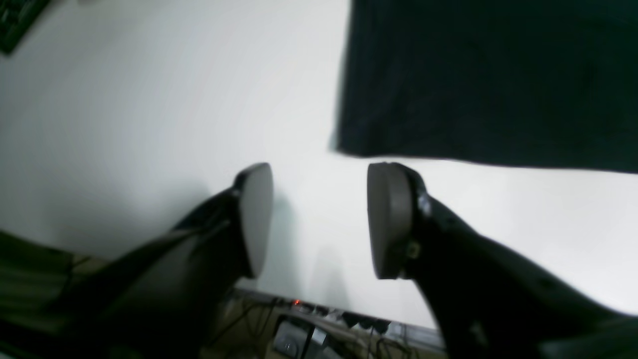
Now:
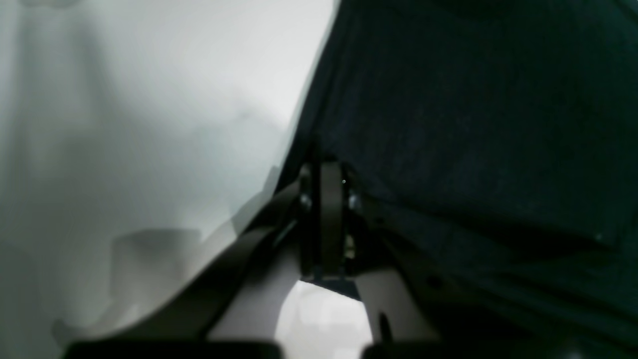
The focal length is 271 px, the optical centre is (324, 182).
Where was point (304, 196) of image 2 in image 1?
on the gripper
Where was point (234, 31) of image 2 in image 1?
out of view
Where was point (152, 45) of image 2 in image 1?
out of view
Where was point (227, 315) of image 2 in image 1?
on the gripper
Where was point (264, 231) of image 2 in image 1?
on the gripper
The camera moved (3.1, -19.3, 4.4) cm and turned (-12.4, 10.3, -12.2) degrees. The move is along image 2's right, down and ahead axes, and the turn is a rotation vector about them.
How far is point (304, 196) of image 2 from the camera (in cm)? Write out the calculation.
Match in image 1: it moves with the camera, so can't triangulate
Depth ~ 9.5 cm
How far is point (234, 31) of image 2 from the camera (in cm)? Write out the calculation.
Match in image 1: out of view, so can't triangulate
Depth ~ 18.6 cm
